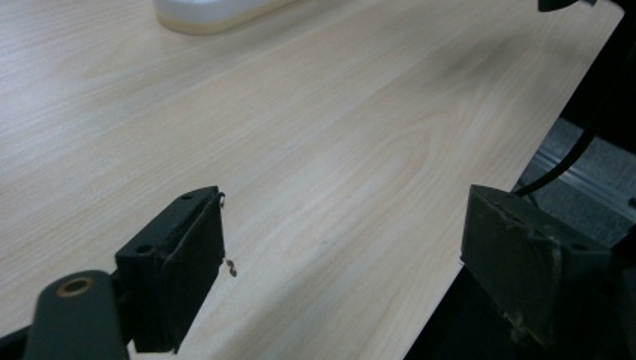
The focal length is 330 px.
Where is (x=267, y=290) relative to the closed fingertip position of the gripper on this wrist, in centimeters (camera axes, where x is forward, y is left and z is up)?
(2.9, 3.2, -4.1)

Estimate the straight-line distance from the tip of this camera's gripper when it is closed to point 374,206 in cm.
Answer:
6.9

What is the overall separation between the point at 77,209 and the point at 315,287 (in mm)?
119

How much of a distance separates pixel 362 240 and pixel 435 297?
43 millimetres

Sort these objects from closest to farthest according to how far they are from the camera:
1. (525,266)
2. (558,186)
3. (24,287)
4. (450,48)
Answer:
(525,266) < (24,287) < (450,48) < (558,186)

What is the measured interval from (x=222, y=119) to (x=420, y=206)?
12.9 cm

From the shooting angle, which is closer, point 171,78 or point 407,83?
point 171,78

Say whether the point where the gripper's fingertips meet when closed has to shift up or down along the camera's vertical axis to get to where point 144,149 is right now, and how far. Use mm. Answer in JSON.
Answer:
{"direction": "up", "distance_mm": 25}

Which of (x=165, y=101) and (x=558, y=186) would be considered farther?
(x=558, y=186)

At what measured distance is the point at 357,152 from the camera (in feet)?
0.656

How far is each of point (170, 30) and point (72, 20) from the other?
0.069 meters

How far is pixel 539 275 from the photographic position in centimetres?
6.6

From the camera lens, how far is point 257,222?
0.160 meters

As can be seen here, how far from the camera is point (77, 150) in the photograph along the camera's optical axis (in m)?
0.173

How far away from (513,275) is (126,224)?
156 millimetres

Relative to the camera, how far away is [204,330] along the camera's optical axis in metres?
0.132

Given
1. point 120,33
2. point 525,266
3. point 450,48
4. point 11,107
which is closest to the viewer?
point 525,266

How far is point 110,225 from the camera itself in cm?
15.1

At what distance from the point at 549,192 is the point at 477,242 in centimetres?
121.7

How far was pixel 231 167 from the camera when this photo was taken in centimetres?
18.0

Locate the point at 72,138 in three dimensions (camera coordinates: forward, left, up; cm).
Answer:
(17.7, 13.4, 2.3)

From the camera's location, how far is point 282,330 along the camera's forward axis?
13.6cm

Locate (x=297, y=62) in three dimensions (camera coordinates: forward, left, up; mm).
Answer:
(245, 15, 89)

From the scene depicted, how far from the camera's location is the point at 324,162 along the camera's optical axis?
0.625 feet

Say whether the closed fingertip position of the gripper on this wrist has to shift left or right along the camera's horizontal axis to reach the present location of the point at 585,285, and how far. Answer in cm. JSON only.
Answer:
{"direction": "right", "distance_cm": 4.1}

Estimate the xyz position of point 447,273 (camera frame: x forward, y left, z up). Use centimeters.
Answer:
(16.2, -6.5, -4.7)

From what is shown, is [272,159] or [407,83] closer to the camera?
[272,159]
